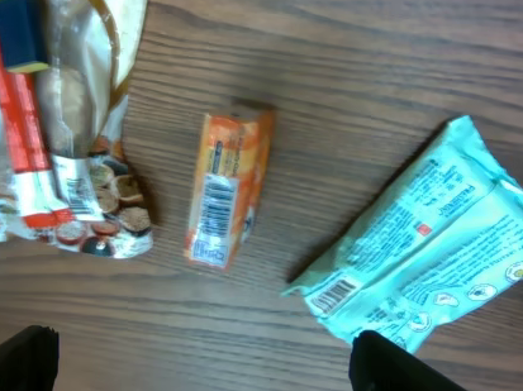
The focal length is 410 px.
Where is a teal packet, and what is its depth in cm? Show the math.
Location: (455, 234)
Edge pixels: (374, 204), (477, 307)
Apparent size = √((477 - 374)² + (307 - 204)²) = 146 px
Physical size ≈ 7.1 cm
Distance from the camera = focal length × physical size / apparent size = 410 × 7.1 / 146 = 19.9 cm
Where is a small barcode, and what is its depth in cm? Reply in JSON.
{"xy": [333, 295], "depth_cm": 22.3}
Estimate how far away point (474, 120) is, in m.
0.198
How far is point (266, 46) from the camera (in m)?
0.214
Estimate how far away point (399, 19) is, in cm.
19.5
